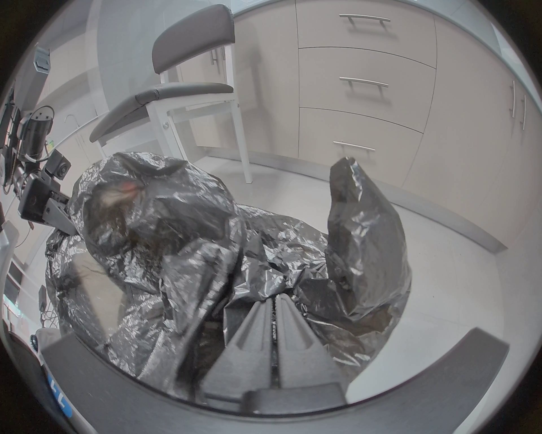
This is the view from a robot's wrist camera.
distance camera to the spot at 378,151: 42.5 cm
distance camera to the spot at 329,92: 38.4 cm
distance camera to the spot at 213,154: 101.9 cm
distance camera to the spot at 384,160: 42.9 cm
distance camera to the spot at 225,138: 77.5 cm
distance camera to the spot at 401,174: 41.7 cm
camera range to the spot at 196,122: 80.1 cm
